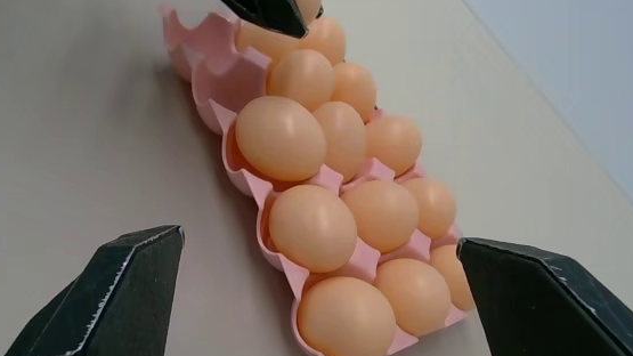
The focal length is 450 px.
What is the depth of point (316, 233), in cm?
19.9
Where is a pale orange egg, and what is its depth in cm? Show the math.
Location: (280, 137)
Opposite edges: (247, 105), (315, 173)
Apparent span = √((315 - 247)² + (173 - 105)²) = 96 px
Actual span ≈ 4.8 cm
Depth = focal length · actual span / apparent span = 450 · 4.8 / 96 = 22.5 cm
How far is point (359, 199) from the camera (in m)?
0.232
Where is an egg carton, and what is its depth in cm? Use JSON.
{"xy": [226, 75], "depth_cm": 25.6}
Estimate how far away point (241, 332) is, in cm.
19.9
